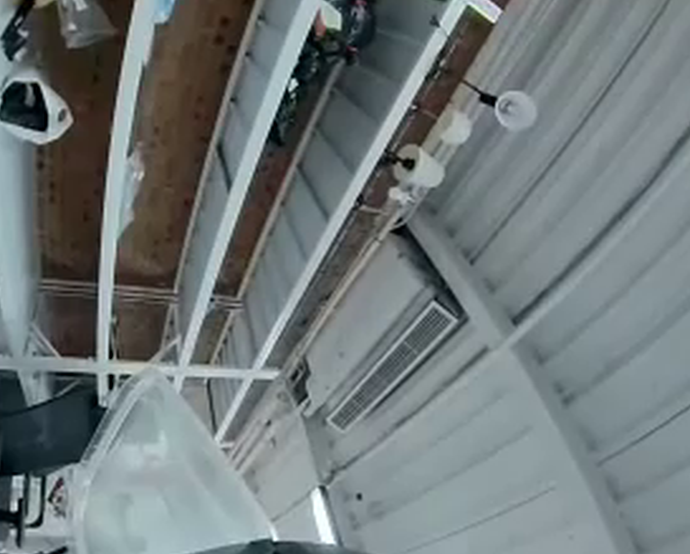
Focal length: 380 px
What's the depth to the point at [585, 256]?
Approximately 5.9 feet.
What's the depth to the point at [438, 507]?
Approximately 7.0 feet.
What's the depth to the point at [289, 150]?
Approximately 6.6 feet.
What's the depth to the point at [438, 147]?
Approximately 7.4 feet.
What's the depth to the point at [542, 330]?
Approximately 6.3 feet.
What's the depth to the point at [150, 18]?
Approximately 3.0 feet.
